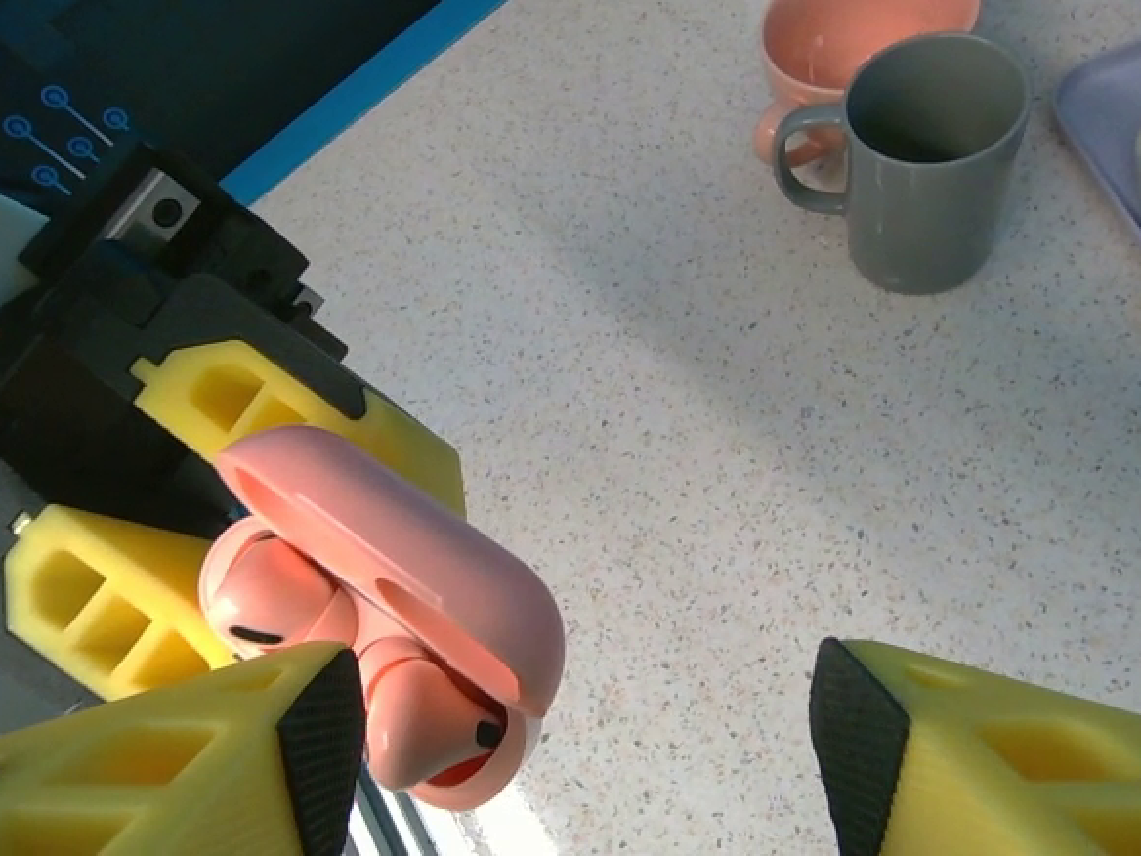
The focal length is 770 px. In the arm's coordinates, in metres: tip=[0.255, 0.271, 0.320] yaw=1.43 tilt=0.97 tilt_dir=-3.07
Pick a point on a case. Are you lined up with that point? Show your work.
Case: at (407, 583)
Spot straight below the gripper: (781, 757)
Error right in the image ≈ -0.022 m
Error up in the image ≈ 0.011 m
Image right, in the arm's axes = (cos(yaw), sin(yaw)) = (cos(1.43), sin(1.43)) = (0.140, 0.990)
Image up, in the arm's axes = (-sin(yaw), cos(yaw)) = (-0.990, 0.140)
Move = error right * image right + error up * image up = -0.022 * (0.140, 0.990) + 0.011 * (-0.990, 0.140) = (-0.014, -0.020) m
New position = tip + move = (0.255, 0.271) + (-0.014, -0.020) = (0.241, 0.251) m
Length of the move = sqrt((-0.014)^2 + (-0.020)^2) = 0.024 m
Lined up (within 0.02 m)? 0.024 >= 0.02, so no
